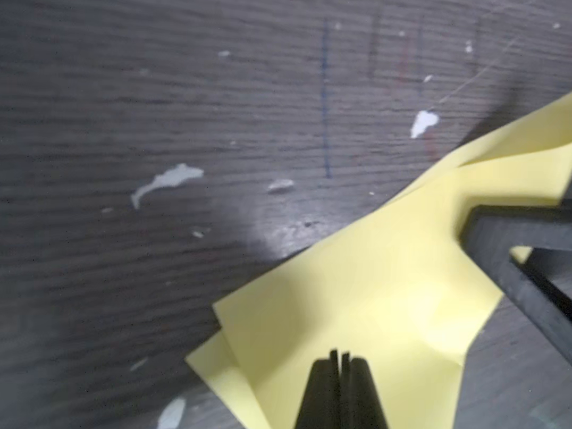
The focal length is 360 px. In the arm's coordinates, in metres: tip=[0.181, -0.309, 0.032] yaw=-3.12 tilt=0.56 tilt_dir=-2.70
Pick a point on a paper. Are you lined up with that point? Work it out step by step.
Paper: pixel (365, 292)
Going straight down, the gripper lands at: (306, 344)
Offset right in the image ≈ 0.021 m
Offset up in the image ≈ 0.011 m
Image right, in the arm's axes = (cos(yaw), sin(yaw)) = (cos(-3.12), sin(-3.12)) = (-1.000, -0.022)
Image up, in the arm's axes = (-sin(yaw), cos(yaw)) = (0.022, -1.000)
Move = offset right · image right + offset up · image up = 0.021 · (-1.000, -0.022) + 0.011 · (0.022, -1.000) = (-0.021, -0.011) m
Target = tip + move = (0.181, -0.309) + (-0.021, -0.011) = (0.160, -0.320) m
Length of the move = √((-0.021)² + (-0.011)²) = 0.024 m
Lined up (within 0.02 m)? 0.024 ≥ 0.02, so no
